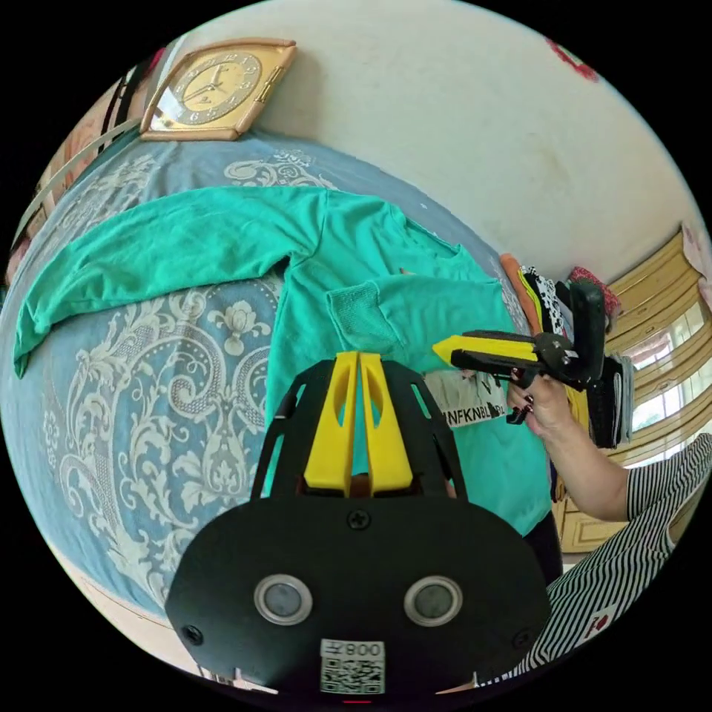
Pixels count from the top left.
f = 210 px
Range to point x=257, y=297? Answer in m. 0.24m.
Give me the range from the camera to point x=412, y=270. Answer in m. 0.40m.
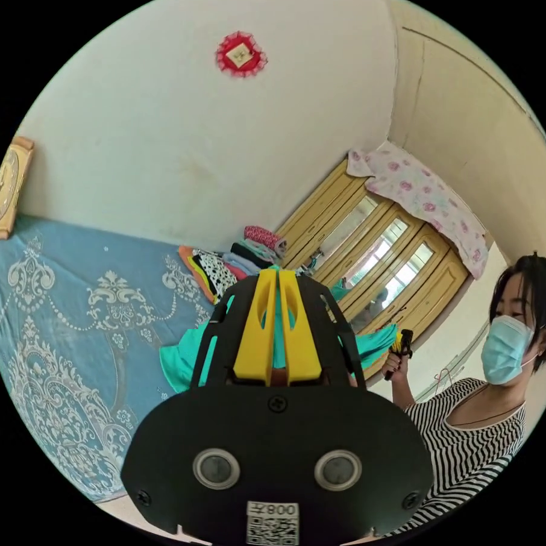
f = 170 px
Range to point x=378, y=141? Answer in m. 1.96m.
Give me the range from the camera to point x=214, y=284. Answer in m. 1.04m.
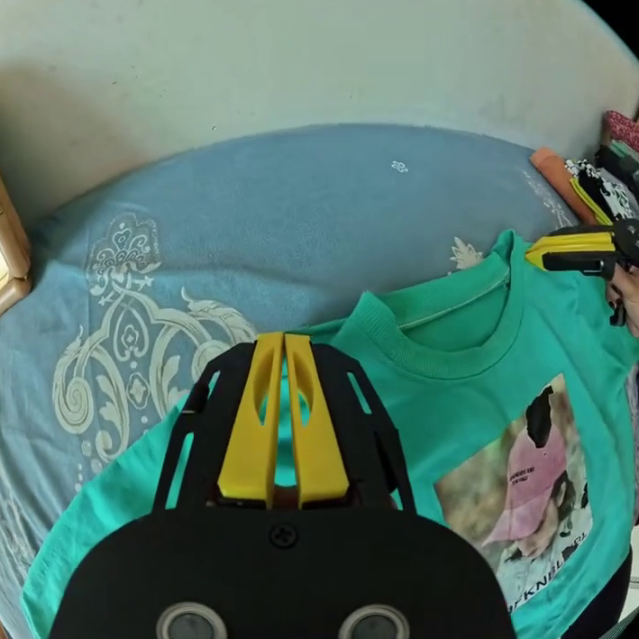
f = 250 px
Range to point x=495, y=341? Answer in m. 0.27m.
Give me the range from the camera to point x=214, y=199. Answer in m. 0.32m.
